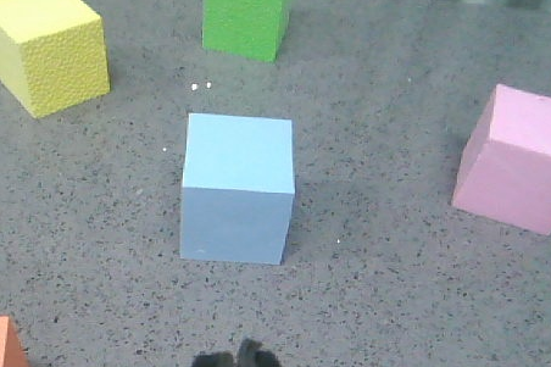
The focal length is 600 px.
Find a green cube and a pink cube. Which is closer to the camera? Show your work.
Green cube: pixel (245, 18), depth ≈ 46.2 cm
Pink cube: pixel (526, 155), depth ≈ 34.8 cm
Compare the depths: 34.8 < 46.2
Answer: pink cube
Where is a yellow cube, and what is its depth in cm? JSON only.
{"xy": [44, 48], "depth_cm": 38.4}
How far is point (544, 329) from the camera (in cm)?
33.9
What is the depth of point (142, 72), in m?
0.462
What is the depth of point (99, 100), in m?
0.435
